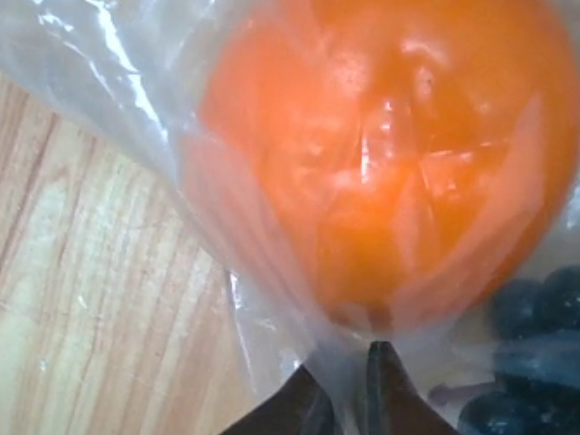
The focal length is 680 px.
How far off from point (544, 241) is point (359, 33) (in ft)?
0.25

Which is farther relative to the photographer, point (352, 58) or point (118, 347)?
point (118, 347)

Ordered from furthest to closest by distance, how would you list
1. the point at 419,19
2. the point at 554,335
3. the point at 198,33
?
the point at 198,33
the point at 554,335
the point at 419,19

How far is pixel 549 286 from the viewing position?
0.16 m

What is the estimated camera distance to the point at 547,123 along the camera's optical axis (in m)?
0.14

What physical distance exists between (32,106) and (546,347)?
144mm

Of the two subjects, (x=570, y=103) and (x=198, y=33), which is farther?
(x=198, y=33)

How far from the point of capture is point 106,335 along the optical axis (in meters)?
0.19

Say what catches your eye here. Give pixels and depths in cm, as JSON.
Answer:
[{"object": "orange round fruit", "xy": [399, 118], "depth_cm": 13.2}]

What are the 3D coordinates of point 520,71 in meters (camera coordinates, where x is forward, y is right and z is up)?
(0.133, 0.046, 0.029)

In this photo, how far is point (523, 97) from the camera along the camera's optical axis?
0.13 m

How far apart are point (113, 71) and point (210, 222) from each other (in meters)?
0.05

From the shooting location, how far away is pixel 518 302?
0.528 feet

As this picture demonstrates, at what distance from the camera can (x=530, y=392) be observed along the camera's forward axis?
0.15 metres

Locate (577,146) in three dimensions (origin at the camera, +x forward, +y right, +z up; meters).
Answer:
(0.144, 0.064, 0.016)

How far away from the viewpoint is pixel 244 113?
0.478ft

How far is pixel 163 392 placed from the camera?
189 millimetres
